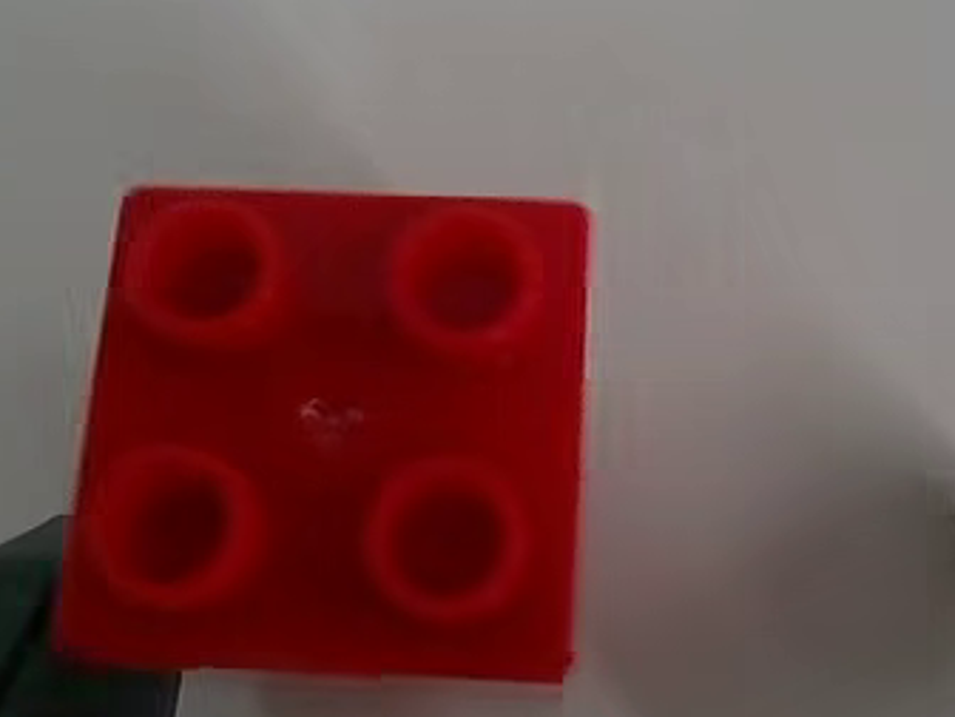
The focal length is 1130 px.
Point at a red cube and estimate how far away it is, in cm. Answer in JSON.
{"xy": [331, 479], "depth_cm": 6.9}
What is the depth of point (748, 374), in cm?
10.6
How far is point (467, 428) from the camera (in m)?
0.070
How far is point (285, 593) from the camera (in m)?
0.067
